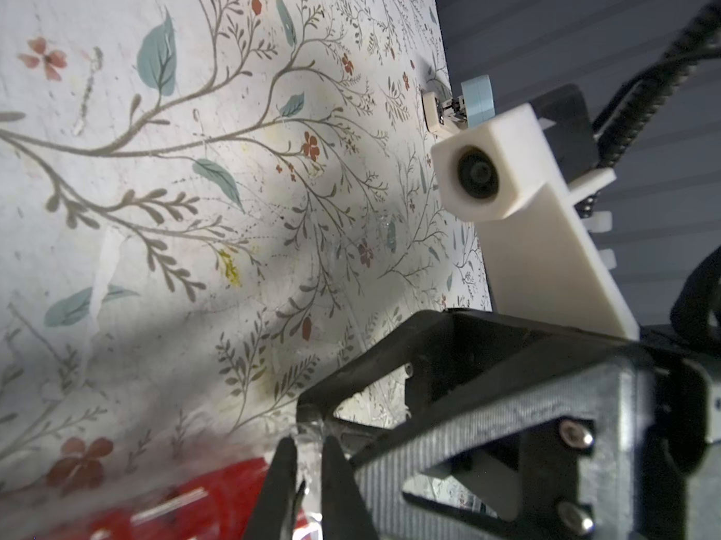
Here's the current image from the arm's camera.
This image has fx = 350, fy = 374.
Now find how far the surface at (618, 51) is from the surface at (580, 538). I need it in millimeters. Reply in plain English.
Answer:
The actual distance between the surface at (580, 538) and the surface at (618, 51) is close to 599 mm.
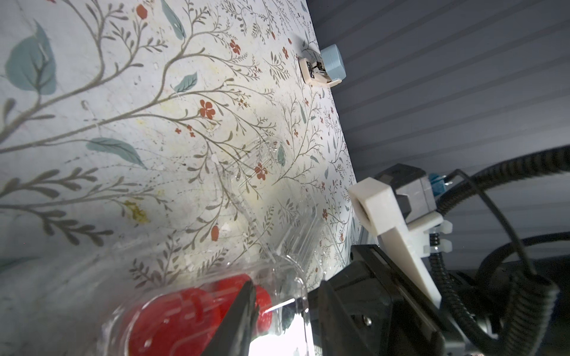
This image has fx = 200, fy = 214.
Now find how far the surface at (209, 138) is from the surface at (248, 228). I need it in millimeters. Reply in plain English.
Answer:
The actual distance between the surface at (248, 228) and the surface at (209, 138) is close to 81 mm.
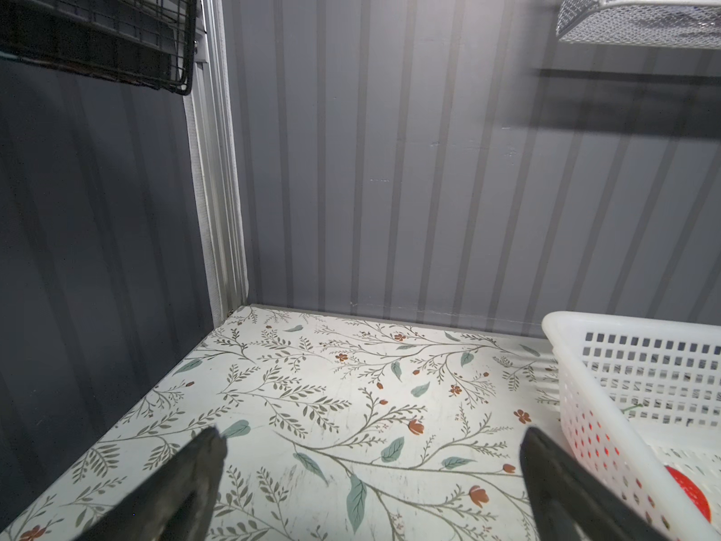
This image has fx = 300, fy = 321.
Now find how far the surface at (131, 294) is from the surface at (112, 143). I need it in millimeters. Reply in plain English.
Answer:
The actual distance between the surface at (112, 143) and the surface at (131, 294) is close to 152 mm.
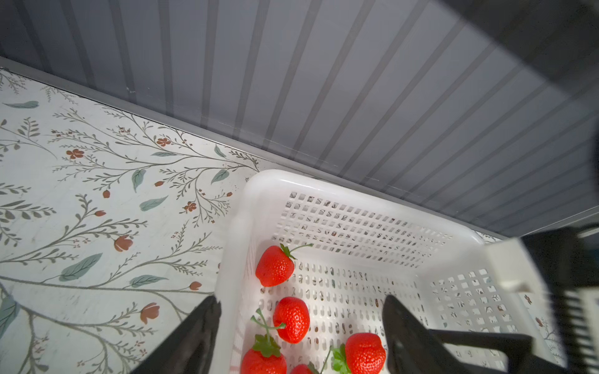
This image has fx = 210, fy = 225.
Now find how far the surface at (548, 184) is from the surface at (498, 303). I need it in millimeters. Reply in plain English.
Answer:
The actual distance between the surface at (498, 303) and the surface at (548, 184) is close to 364 mm.
